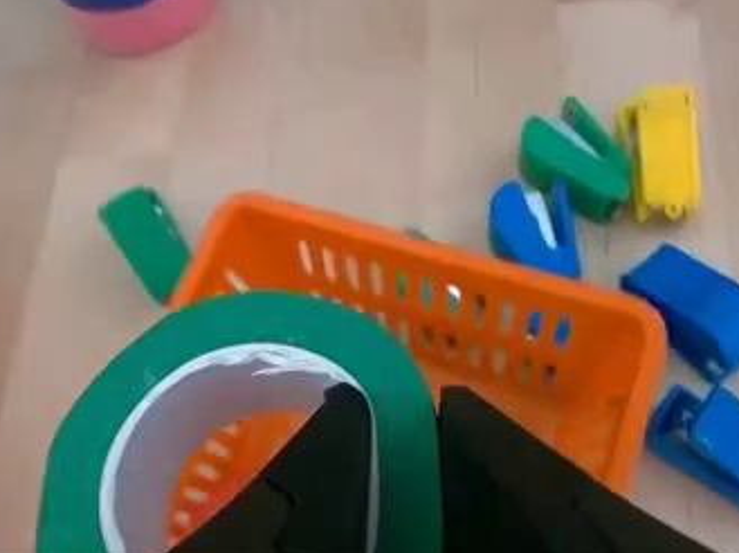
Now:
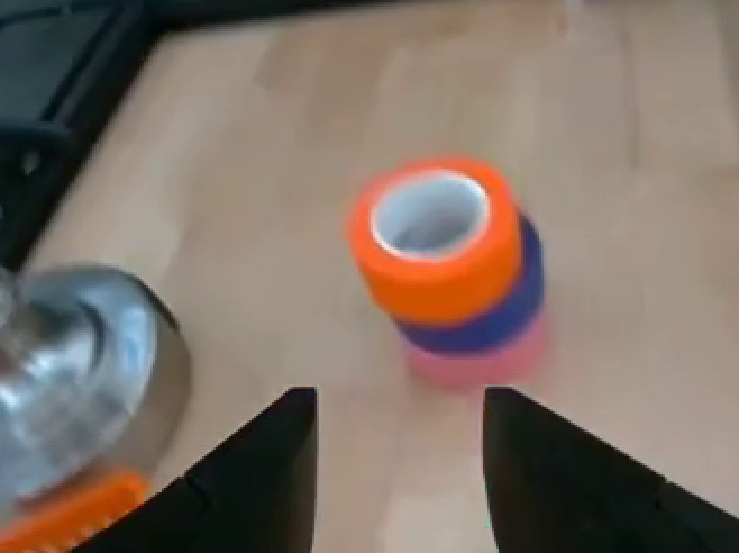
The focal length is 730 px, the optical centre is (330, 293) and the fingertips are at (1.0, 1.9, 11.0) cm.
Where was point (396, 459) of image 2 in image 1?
[68, 126]
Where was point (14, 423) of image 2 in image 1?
out of view
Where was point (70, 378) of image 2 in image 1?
out of view
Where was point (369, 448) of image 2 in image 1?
[45, 120]
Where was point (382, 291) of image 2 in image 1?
out of view
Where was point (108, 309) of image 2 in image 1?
out of view
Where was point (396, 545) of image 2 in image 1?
[61, 205]
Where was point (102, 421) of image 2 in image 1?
out of view
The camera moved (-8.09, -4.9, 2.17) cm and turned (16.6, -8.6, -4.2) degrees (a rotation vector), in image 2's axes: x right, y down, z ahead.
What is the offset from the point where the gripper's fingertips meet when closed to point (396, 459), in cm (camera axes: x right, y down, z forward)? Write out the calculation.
Same point in image 1: (68, 126)
Lens distortion: small
Without the rotation = (68, 126) rotated by (-16.6, 8.6, 4.2) degrees = (196, 329)
Disparity in x = 196 − 396 = -200 px
Pixels from centre = 196 − 330 = -134 px
Depth = (focal length × move right − pixels from centre × move ahead) ÷ disparity = (730 × (-8.09) − (-134) × 2.17) ÷ (-200) = (-5905.7 − (-290.78)) ÷ (-200) = -5614.92 ÷ (-200) = 28.1 cm
Right of the camera = (x − centre x) × depth ÷ focal length = (396 − 330) × 28.1 ÷ 730 = 2.5 cm
Down from the camera = (y − centre y) × depth ÷ focal length = (459 − 293) × 28.1 ÷ 730 = 6.4 cm
Offset = (right, down, depth) − fingertips = (2.5, 6.4, 28.1) − (1.0, 1.9, 11.0) = (1.5, 4.5, 17.1) cm
Would the fingertips close on that exact spot? no
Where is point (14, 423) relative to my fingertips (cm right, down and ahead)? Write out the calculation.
Same point in image 1: out of view, so can't triangulate
Estimated depth ≈ 28.5 cm
Right of the camera = (x − centre x) × depth ÷ focal length = (14 − 330) × 28.5 ÷ 730 = -12.3 cm
Down from the camera = (y − centre y) × depth ÷ focal length = (423 − 293) × 28.5 ÷ 730 = 5.1 cm
Offset = (right, down, depth) − fingertips = (-12.3, 5.1, 28.5) − (1.0, 1.9, 11.0) = (-13.3, 3.2, 17.5) cm
Would the fingertips close on that exact spot? no
